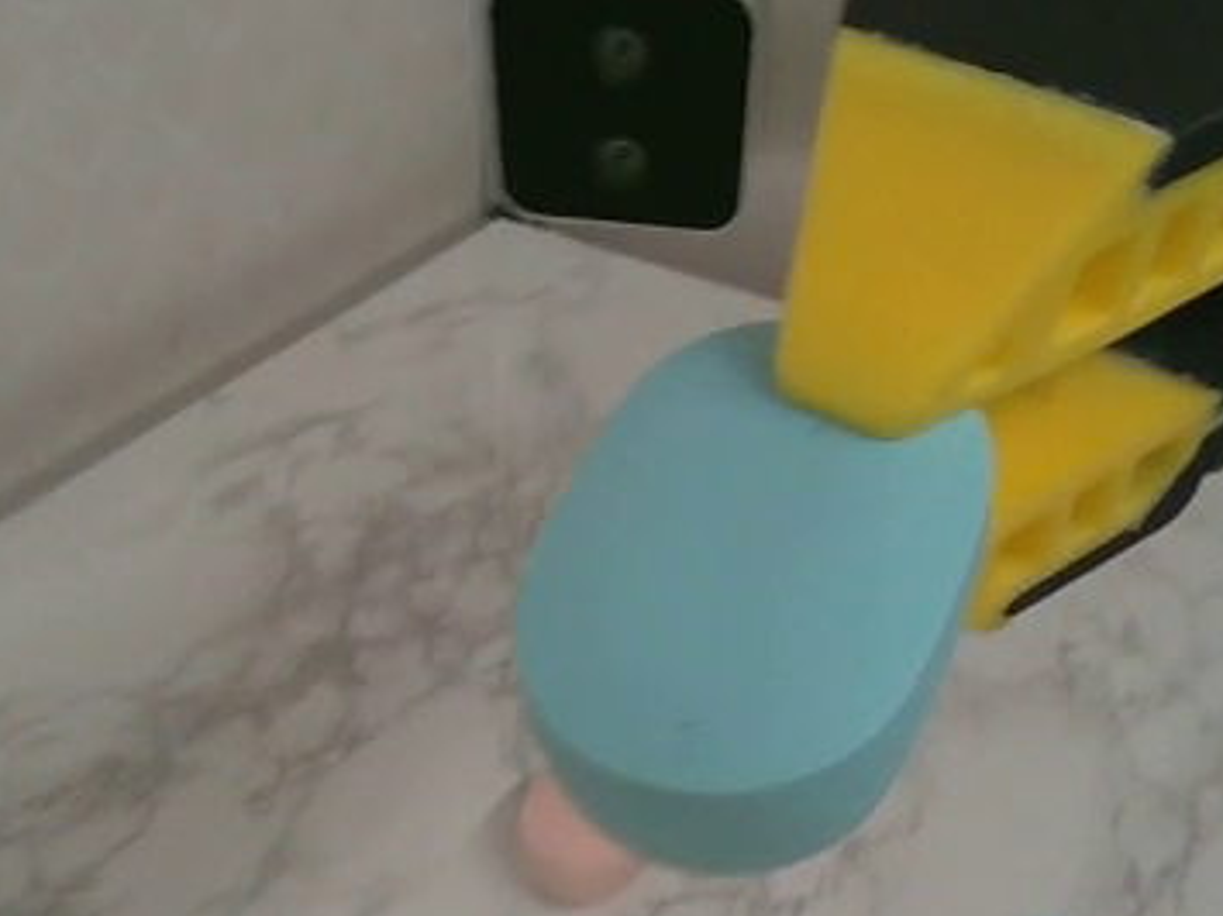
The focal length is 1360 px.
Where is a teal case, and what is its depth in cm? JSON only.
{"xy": [745, 590], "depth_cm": 12.7}
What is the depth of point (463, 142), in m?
0.84
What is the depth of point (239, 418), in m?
0.64
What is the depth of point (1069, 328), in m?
0.14
